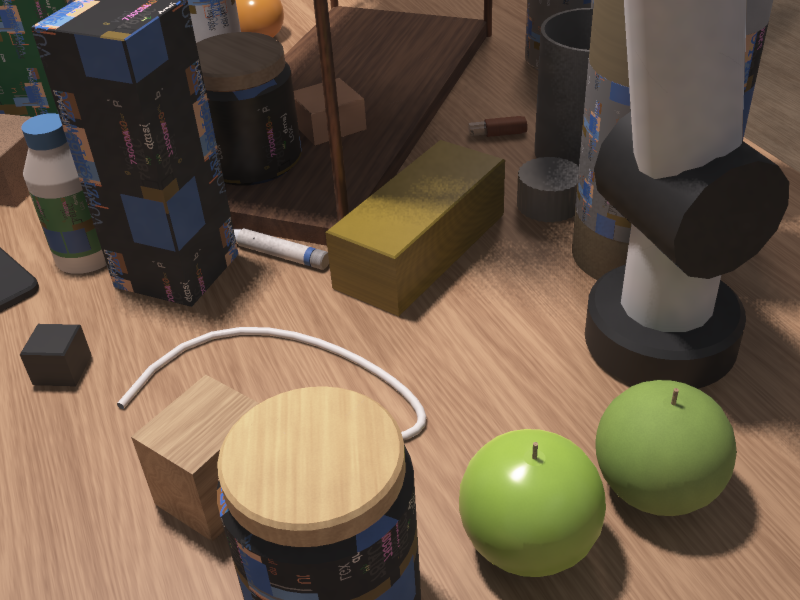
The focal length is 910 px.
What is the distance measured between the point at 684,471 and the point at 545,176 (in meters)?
0.32

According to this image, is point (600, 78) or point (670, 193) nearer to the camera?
point (670, 193)

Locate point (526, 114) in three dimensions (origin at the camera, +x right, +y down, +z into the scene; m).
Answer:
(0.119, -0.174, 0.859)

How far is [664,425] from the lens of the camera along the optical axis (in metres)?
0.47

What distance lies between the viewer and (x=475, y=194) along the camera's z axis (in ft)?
2.22

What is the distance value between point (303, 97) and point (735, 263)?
0.42 metres

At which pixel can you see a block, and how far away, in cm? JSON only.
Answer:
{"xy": [316, 111], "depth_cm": 78.1}

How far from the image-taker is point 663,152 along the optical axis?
48.9 cm

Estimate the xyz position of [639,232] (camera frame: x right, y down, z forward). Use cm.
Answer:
(14.2, -4.0, 54.1)

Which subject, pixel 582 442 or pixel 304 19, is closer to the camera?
pixel 582 442

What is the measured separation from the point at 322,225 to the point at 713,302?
295 millimetres

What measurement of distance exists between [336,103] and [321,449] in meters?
0.30

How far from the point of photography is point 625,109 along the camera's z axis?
0.57 metres

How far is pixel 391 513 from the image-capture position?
0.39 meters

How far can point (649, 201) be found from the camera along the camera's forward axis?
508mm

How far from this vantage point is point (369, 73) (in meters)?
0.90

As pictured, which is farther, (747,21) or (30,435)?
(747,21)

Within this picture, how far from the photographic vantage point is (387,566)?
0.40 metres
